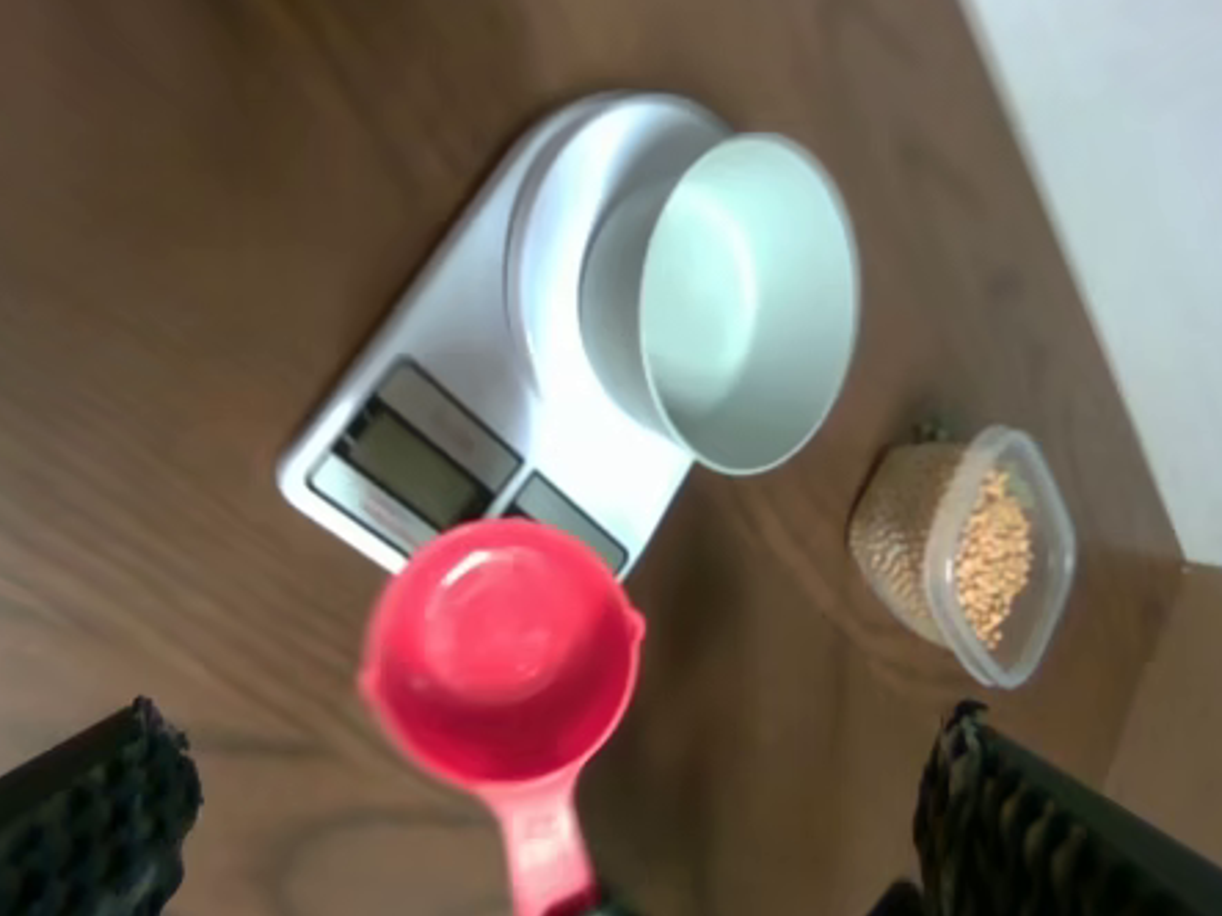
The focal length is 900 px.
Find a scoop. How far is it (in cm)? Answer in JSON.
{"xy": [506, 633], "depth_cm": 21.4}
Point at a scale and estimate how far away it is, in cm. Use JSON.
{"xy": [467, 429], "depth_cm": 32.7}
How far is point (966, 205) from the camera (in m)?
0.567
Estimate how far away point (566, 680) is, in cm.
21.6
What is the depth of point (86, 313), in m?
0.262
